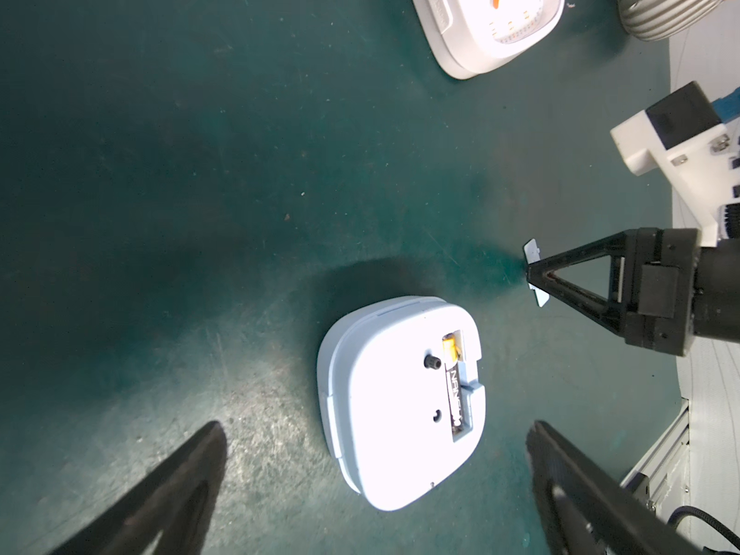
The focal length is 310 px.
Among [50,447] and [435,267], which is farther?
[435,267]

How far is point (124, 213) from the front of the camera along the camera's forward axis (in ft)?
0.400

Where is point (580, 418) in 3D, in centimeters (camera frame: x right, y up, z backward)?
(21.9, -13.7, -32.1)

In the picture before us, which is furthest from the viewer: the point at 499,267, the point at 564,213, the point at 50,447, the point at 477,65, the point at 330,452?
the point at 564,213

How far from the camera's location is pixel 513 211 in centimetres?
24.9

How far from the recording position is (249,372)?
0.488 feet

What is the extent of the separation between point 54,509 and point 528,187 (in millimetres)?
325

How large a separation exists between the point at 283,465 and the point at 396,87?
0.679 feet

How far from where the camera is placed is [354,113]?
0.561 feet

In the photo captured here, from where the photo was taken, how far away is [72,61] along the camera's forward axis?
112 millimetres

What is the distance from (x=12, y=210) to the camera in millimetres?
107

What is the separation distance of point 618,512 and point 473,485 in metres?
0.201

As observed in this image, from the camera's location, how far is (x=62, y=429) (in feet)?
0.381

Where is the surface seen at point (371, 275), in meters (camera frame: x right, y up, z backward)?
(0.001, 0.001, -0.181)

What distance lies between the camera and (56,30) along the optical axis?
109mm

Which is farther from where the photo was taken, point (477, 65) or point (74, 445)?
point (477, 65)

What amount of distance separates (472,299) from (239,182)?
0.556 ft
